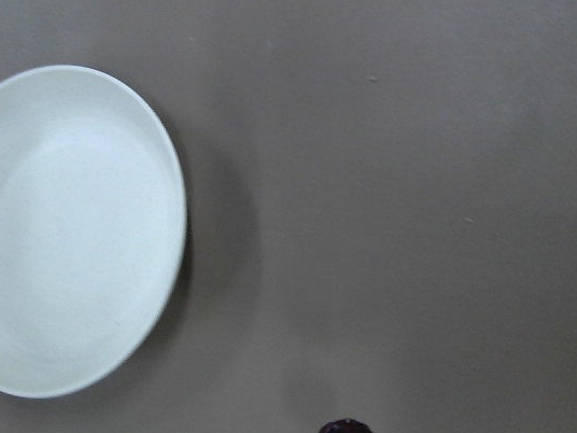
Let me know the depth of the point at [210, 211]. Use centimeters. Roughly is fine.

About 30 cm

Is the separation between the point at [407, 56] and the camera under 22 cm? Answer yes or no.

No

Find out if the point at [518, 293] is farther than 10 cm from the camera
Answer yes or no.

Yes

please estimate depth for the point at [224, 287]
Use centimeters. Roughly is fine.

About 29 cm

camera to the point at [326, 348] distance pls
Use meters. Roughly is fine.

About 0.27 m

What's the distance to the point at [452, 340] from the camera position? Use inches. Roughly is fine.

About 10 in

